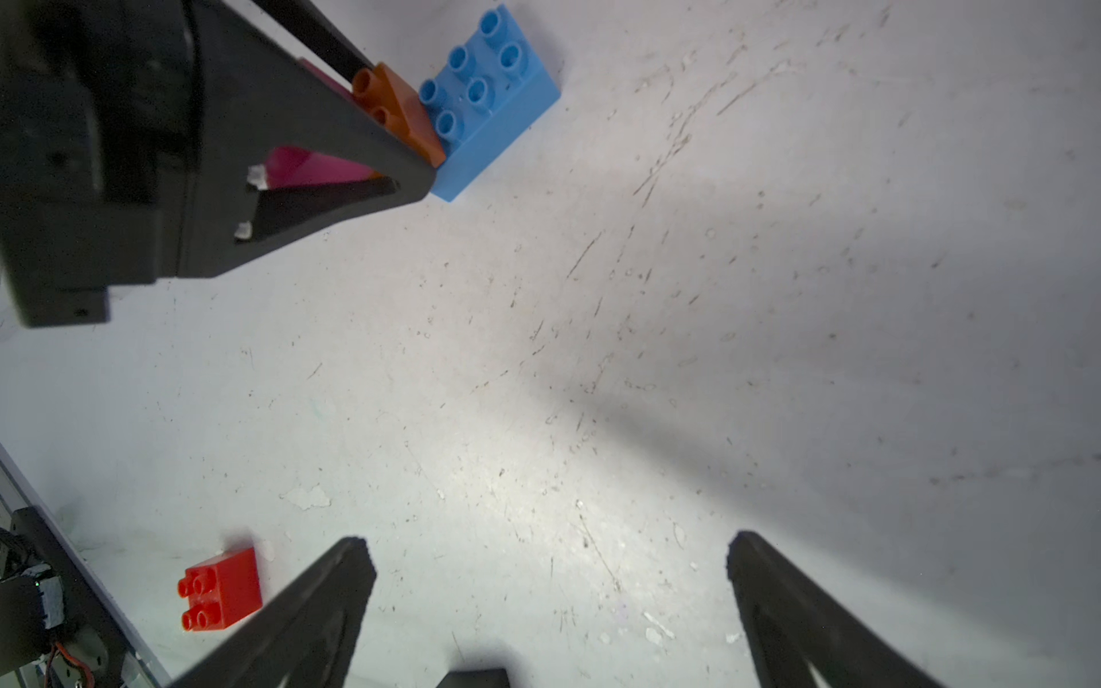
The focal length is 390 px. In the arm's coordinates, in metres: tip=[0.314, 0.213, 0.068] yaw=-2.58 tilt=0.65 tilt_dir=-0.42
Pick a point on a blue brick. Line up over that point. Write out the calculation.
Blue brick: pixel (491, 92)
Going straight down, the gripper lands at: (602, 490)
Offset right in the image: about -0.034 m
Offset up in the image: about 0.137 m
Image right, in the arm's axes = (cos(yaw), sin(yaw)) = (cos(-2.58), sin(-2.58)) = (-0.846, -0.533)
Image up, in the arm's axes = (-sin(yaw), cos(yaw)) = (0.533, -0.846)
Move = offset right * image right + offset up * image up = -0.034 * (-0.846, -0.533) + 0.137 * (0.533, -0.846) = (0.102, -0.098) m
Goal = tip + move = (0.314, 0.213) + (0.102, -0.098) = (0.416, 0.115) m
Distance to move = sqrt(0.102^2 + (-0.098)^2) = 0.141 m
Lined up to begin with (within 0.02 m)? 0.141 >= 0.02, so no
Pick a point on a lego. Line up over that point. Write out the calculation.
Lego: pixel (219, 583)
Going straight down, the gripper lands at: (602, 490)
Offset right in the image: about -0.207 m
Offset up in the image: about -0.067 m
Image right, in the arm's axes = (cos(yaw), sin(yaw)) = (cos(-2.58), sin(-2.58)) = (-0.846, -0.533)
Image up, in the arm's axes = (-sin(yaw), cos(yaw)) = (0.533, -0.846)
Move = offset right * image right + offset up * image up = -0.207 * (-0.846, -0.533) + (-0.067) * (0.533, -0.846) = (0.139, 0.167) m
Goal = tip + move = (0.314, 0.213) + (0.139, 0.167) = (0.453, 0.380) m
Distance to move = sqrt(0.139^2 + 0.167^2) = 0.217 m
Lined up to begin with (within 0.02 m)? 0.217 >= 0.02, so no
